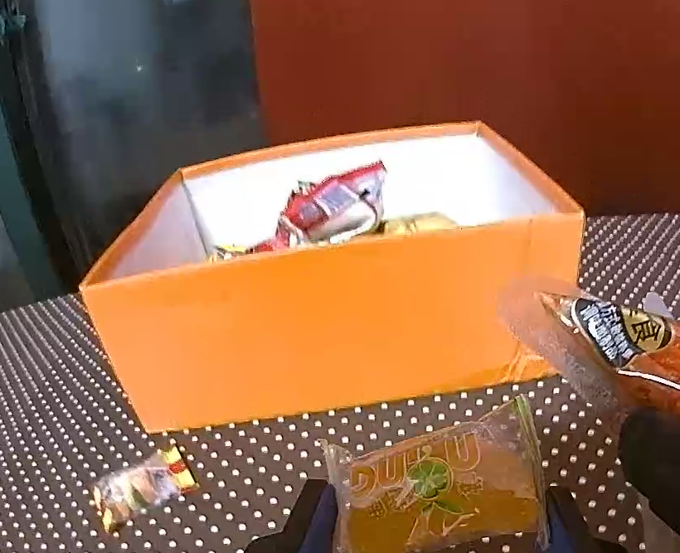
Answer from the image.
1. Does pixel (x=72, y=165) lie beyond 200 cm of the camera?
Nope.
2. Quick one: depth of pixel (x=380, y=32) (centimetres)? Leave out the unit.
45.1
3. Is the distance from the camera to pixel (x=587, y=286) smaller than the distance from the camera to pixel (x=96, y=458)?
Nope.
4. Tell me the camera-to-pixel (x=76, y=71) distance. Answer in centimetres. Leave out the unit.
65.9
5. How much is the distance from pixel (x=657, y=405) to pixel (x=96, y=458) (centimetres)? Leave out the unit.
36.0
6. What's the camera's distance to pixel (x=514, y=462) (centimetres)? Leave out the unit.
11.4
